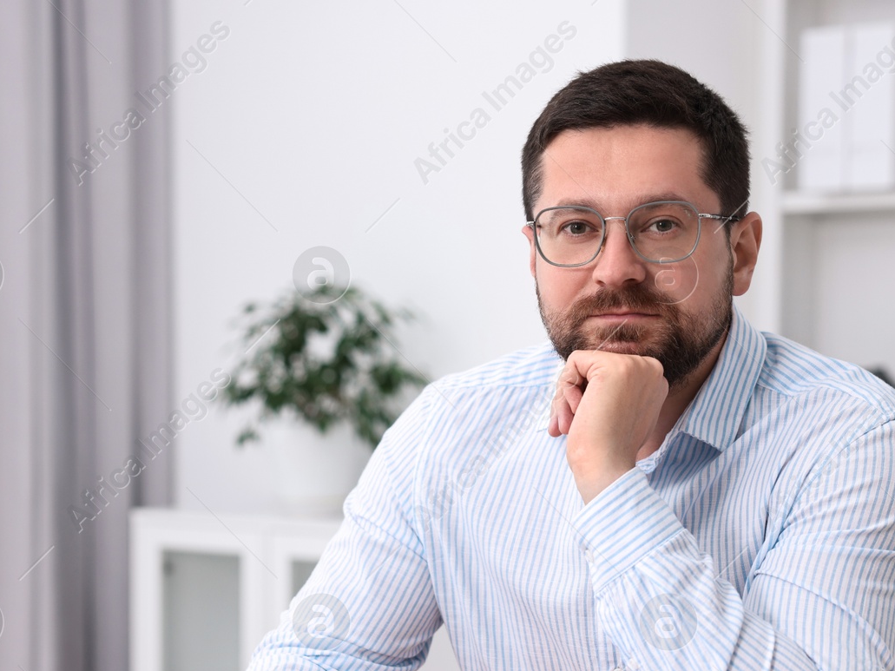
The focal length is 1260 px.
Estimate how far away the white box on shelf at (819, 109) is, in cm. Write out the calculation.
Endpoints: (822, 27), (821, 192)
Actual size ≈ 35.8 cm
Size in the image = √((822 - 821)² + (192 - 27)²) = 165 px
Distance from the camera = focal length × actual size / size in the image = 1260 × 35.8 / 165 = 273.4 cm
